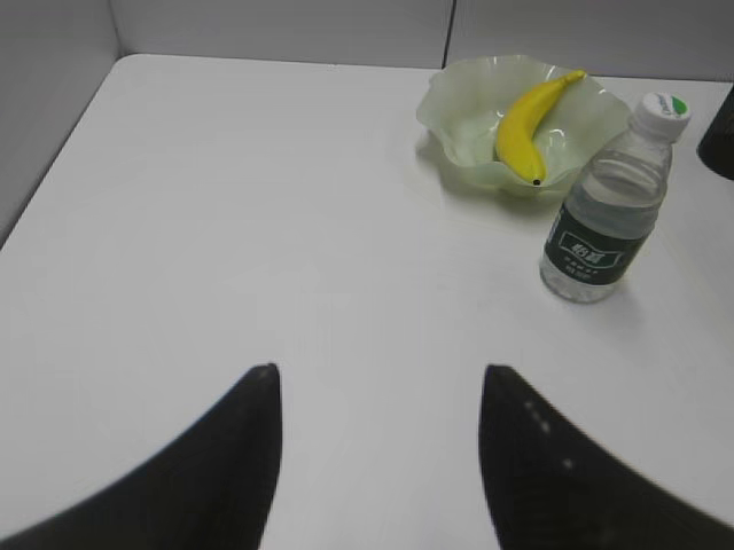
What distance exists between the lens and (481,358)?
41.9 centimetres

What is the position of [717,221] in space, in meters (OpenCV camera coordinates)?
(0.331, -0.031, 0.538)

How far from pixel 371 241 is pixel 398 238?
25 millimetres

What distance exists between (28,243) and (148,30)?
1.044ft

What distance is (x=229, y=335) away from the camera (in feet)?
1.376

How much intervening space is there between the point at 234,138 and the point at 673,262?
0.433 metres

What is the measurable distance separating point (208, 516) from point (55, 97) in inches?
22.71

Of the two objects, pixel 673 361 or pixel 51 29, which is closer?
pixel 673 361

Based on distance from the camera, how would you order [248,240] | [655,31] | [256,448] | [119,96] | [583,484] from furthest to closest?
1. [655,31]
2. [119,96]
3. [248,240]
4. [256,448]
5. [583,484]

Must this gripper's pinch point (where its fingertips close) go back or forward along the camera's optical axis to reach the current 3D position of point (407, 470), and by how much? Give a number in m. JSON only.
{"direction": "forward", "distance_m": 0.239}

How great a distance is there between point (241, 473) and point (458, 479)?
29.8 cm

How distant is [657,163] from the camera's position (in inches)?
14.50

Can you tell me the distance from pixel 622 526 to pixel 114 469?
0.353 m

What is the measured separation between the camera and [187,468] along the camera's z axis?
7.9 cm

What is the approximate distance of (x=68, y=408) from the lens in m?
0.374

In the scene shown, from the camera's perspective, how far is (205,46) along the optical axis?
67.8 cm

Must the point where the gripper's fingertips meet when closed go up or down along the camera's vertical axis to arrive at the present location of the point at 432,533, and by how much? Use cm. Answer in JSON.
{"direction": "down", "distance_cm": 13.3}

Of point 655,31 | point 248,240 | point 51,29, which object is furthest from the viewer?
point 655,31

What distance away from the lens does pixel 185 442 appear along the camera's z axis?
0.283ft

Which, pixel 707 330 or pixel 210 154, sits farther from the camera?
pixel 210 154

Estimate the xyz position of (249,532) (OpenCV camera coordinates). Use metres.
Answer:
(-0.020, 0.047, 0.097)

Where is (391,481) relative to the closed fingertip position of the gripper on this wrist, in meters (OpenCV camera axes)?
(0.013, 0.110, 0.233)

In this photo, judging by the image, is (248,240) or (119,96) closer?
(248,240)

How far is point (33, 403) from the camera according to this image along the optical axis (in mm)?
375

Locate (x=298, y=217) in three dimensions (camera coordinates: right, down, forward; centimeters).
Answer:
(-6.2, -3.4, 51.0)

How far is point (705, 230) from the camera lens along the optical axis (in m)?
0.528

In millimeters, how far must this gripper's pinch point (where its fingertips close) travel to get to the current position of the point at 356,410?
274
